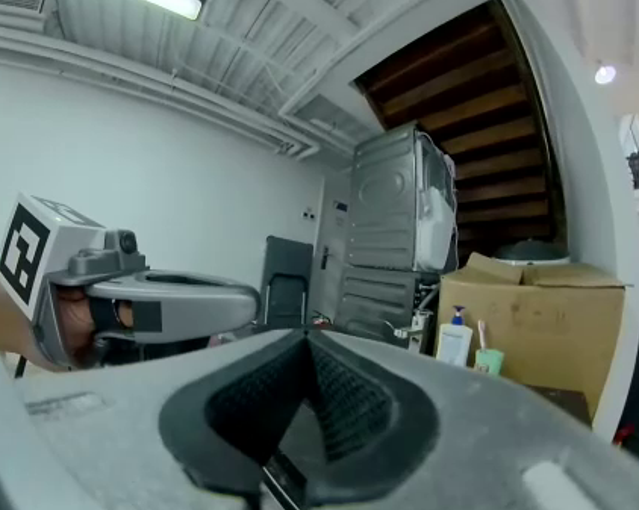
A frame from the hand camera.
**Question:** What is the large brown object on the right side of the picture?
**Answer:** A cardboard box

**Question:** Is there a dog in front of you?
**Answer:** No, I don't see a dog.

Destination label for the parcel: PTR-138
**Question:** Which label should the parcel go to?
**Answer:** The parcel should go to PTR-138.

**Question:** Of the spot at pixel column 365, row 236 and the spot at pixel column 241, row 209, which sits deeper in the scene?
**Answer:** spot at pixel column 241, row 209

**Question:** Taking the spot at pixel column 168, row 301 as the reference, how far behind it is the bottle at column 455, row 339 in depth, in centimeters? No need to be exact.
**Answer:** 47

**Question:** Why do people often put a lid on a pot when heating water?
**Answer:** A lid traps heat, so the water warms up faster.

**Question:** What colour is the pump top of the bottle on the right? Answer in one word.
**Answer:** Blue

